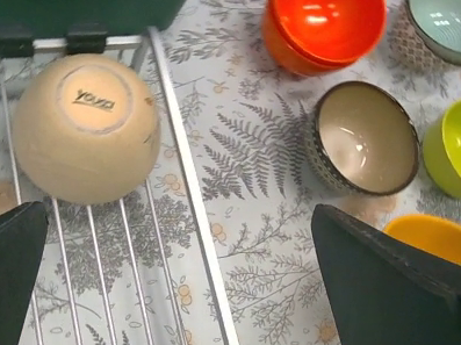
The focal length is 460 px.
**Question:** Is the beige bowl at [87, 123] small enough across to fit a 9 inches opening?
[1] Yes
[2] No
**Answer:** 1

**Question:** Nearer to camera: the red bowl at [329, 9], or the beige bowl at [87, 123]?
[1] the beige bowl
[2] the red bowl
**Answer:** 1

